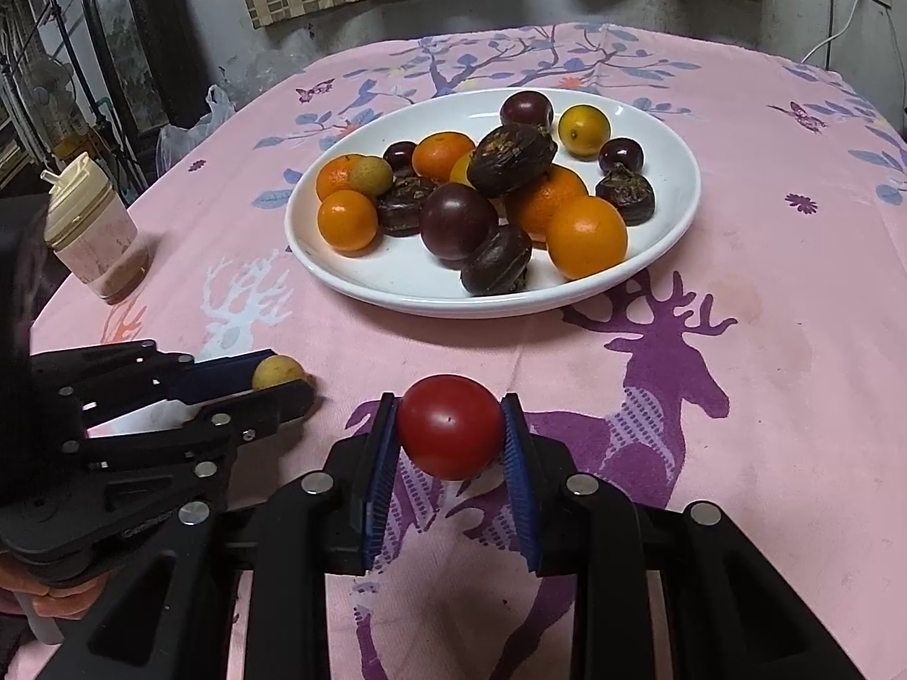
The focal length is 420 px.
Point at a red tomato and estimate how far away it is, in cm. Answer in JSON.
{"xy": [450, 425], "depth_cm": 10.5}
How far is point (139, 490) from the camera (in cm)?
9.2
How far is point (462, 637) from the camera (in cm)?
10.9
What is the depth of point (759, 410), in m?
0.14
